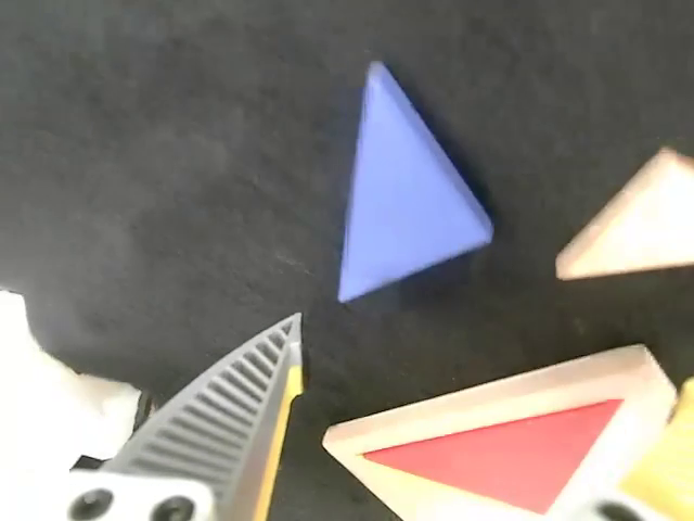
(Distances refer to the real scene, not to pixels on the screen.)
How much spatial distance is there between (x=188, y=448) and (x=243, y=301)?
0.082m

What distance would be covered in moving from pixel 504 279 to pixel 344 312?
0.162ft

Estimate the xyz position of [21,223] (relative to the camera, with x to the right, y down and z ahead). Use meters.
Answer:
(-0.111, -0.011, 0.175)

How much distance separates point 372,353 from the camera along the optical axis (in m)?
0.161

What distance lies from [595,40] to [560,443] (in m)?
0.120

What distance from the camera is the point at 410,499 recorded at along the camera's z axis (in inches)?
8.02

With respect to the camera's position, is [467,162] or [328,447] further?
[328,447]

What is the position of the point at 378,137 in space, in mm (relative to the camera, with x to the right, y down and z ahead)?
(10, -27, 115)

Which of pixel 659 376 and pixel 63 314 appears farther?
pixel 63 314

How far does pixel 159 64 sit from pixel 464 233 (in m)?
0.086

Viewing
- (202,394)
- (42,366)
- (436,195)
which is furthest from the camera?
(42,366)

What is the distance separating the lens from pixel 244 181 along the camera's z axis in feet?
0.446

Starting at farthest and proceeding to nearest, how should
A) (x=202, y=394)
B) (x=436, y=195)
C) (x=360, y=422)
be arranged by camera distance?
(x=360, y=422)
(x=436, y=195)
(x=202, y=394)

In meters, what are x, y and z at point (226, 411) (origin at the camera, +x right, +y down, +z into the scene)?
(-0.021, 0.030, 0.093)

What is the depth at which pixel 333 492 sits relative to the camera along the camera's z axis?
22.6 cm

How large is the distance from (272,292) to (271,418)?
6.4cm

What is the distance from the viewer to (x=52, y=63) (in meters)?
0.132

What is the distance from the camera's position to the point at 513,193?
115 millimetres

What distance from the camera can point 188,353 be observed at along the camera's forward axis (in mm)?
192

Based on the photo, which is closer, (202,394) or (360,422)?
(202,394)

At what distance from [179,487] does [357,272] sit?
0.264ft

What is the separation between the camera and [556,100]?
10.2 centimetres

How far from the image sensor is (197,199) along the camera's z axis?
144mm
